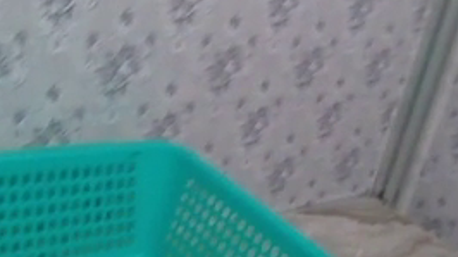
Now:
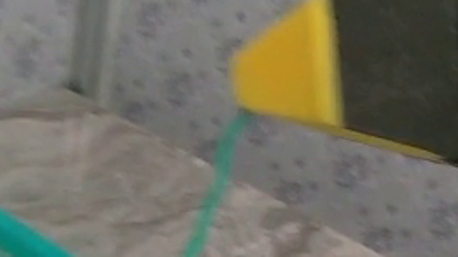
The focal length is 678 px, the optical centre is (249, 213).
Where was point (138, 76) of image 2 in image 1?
[442, 195]
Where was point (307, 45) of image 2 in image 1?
moved
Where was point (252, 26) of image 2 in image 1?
out of view
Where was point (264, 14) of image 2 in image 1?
out of view
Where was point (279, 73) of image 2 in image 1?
moved
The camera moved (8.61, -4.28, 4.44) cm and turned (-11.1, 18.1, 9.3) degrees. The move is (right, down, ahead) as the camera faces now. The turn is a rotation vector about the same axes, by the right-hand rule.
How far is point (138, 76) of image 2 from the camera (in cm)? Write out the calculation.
Match in image 1: (442, 195)
Lens distortion: small
With the camera's turn undone = (442, 195) rotated by (11.1, -18.1, -9.3) degrees = (209, 50)
Disparity in x = 209 - 138 = 71 px
Pixels from centre = 209 - 249 = -40 px
Depth = (focal length * move right - pixels from centre * move ahead) / disparity = (678 * 8.61 - (-40) * 4.44) / 71 = (5837.58 - (-177.6)) / 71 = 6015.18 / 71 = 84.7 cm
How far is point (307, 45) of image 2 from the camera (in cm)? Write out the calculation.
Match in image 1: it moved, so can't triangulate
Depth ~ 17.5 cm
